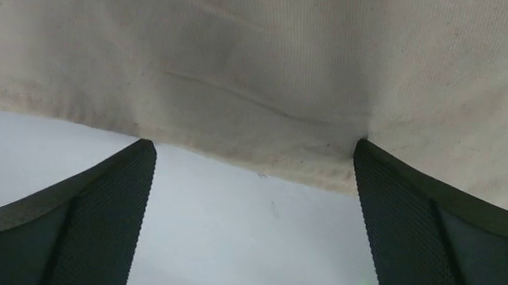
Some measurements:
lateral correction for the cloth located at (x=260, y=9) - Right 0.2 cm
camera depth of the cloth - 10.5 cm
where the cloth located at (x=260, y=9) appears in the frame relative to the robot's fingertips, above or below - Above
